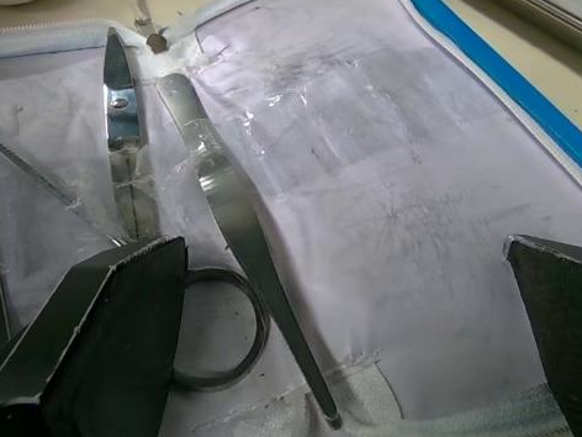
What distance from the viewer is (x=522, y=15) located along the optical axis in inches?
7.13

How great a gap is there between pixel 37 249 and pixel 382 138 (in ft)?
0.295

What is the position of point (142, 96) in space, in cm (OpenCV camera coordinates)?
(-4.4, -3.6, 14.4)

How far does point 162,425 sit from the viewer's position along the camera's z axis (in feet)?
0.291

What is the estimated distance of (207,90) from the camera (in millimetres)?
146

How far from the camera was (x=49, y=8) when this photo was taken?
0.642ft

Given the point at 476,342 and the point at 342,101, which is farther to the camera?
the point at 342,101

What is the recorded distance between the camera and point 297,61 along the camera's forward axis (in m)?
0.152

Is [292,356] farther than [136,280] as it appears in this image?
Yes

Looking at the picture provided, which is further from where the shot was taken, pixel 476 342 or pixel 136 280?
pixel 476 342

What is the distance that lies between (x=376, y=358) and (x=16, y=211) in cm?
9.1

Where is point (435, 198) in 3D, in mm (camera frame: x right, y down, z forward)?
(35, -5, 118)

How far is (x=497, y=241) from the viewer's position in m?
0.109

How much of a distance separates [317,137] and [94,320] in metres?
0.086

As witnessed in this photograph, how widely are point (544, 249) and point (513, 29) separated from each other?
129 mm

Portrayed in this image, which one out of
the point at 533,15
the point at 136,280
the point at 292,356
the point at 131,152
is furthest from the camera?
the point at 533,15

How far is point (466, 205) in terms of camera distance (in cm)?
11.6

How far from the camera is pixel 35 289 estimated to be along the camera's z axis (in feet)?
0.337

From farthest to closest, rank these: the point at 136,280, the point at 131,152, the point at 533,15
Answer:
the point at 533,15 > the point at 131,152 > the point at 136,280

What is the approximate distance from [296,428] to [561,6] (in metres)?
0.165

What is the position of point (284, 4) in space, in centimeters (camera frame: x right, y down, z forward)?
(-0.2, -7.7, 17.2)

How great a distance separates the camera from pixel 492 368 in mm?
92

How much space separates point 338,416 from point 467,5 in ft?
0.573
